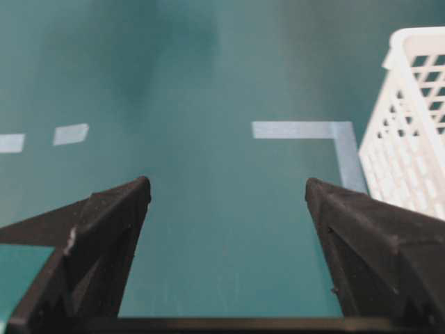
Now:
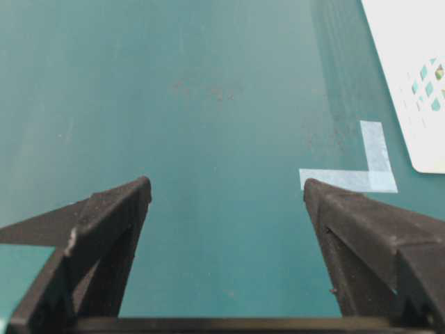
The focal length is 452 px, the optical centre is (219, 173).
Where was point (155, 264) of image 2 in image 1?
out of view
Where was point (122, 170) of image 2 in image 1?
out of view
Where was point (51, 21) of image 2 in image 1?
out of view
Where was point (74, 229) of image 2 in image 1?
on the gripper
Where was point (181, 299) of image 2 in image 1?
out of view
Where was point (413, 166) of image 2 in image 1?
out of view
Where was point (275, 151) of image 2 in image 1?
out of view
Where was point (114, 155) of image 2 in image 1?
out of view
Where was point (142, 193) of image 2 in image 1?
on the gripper
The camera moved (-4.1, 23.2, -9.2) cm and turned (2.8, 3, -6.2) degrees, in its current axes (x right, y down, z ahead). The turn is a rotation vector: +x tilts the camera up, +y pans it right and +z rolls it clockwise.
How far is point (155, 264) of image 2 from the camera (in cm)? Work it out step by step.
Match in image 1: out of view, so can't triangulate
Depth by eye ≈ 27.7 cm
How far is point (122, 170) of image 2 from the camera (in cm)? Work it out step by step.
Match in image 1: out of view, so can't triangulate
Depth by eye ≈ 30.9 cm
